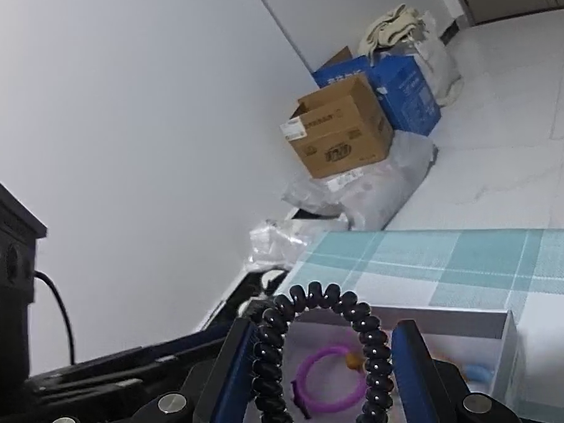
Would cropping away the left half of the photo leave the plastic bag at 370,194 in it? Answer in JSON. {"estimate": "yes"}
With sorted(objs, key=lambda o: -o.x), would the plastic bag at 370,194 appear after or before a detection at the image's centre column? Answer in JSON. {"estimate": "before"}
